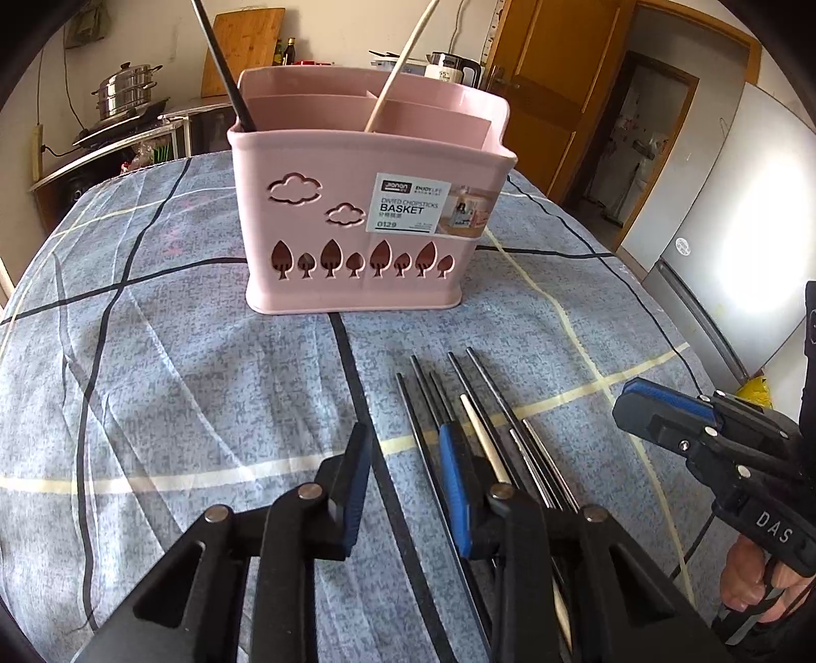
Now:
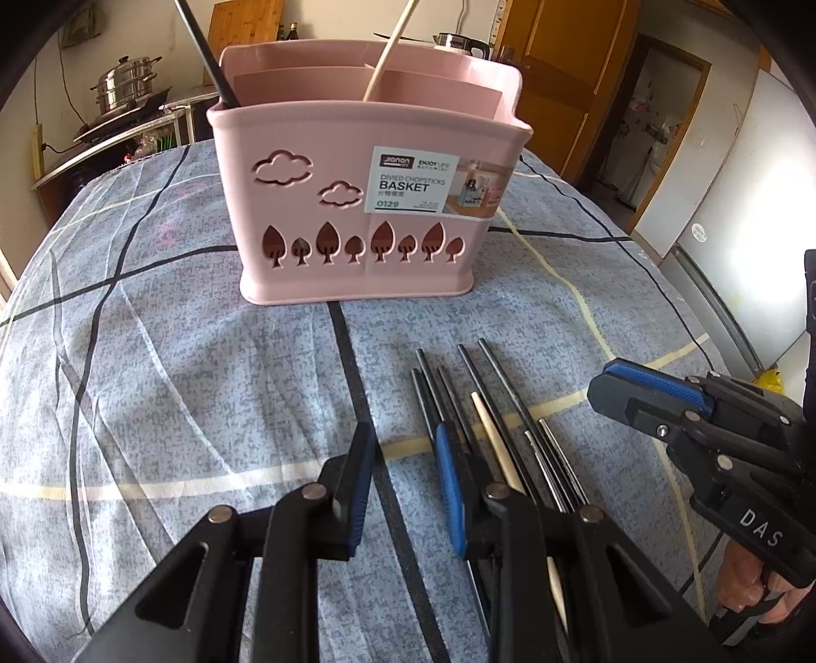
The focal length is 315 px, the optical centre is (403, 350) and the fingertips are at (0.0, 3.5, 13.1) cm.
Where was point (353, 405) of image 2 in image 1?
[353, 405]
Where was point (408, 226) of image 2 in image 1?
[404, 244]
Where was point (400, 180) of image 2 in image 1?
[398, 203]
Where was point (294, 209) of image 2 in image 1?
[302, 226]
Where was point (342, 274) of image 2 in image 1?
[342, 287]
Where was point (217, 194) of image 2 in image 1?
[221, 207]
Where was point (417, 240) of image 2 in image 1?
[411, 257]
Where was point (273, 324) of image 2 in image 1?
[279, 332]
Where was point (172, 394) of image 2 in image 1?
[184, 393]
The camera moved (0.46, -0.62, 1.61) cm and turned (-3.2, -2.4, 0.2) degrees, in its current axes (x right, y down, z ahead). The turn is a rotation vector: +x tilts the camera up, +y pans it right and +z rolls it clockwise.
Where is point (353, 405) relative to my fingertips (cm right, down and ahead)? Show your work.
In image 1: (353, 405)
Lens distortion: small
With the camera's turn undone = (353, 405) rotated by (3.2, 2.4, -0.2) degrees = (367, 387)
Shift in y = 387 - 405 = -18 px
Pixels from centre = 387 - 350 = 37 px
Depth = (focal length · move down - pixels from centre · move ahead) / shift = (315 · (-0.62) - 37 · 1.61) / (-18) = (-195.3 - 59.57) / (-18) = -254.87 / (-18) = 14.2 cm
Right of the camera = (x - centre x) · depth / focal length = (353 - 403) · 14.2 / 315 = -2.3 cm
Down from the camera = (y - centre y) · depth / focal length = (405 - 350) · 14.2 / 315 = 2.5 cm
From the fingertips = (right, down, depth) - fingertips = (-2.3, 2.5, 14.2) - (0.0, 3.5, 13.1) = (-2.3, -1.0, 1.1) cm
Is that point where the fingertips would close? maybe
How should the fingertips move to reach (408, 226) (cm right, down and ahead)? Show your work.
In image 1: (404, 244)
Lens distortion: small
With the camera's turn undone = (404, 244) rotated by (3.2, 2.4, -0.2) degrees = (417, 224)
Shift in x = 417 - 408 = 9 px, too small to triangulate
Depth ≈ 14.9 cm
Right of the camera ≈ 0.3 cm
Down from the camera ≈ -6.2 cm
From the fingertips = (right, down, depth) - fingertips = (0.3, -6.2, 14.9) - (0.0, 3.5, 13.1) = (0.3, -9.7, 1.8) cm
Is that point where the fingertips would close? no
